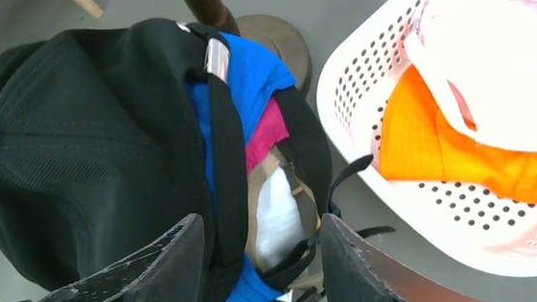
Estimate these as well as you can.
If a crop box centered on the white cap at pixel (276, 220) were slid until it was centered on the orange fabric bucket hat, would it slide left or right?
right
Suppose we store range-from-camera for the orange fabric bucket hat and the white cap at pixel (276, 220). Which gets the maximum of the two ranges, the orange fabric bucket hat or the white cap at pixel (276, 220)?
the orange fabric bucket hat
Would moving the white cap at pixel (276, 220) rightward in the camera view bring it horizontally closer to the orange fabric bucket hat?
yes
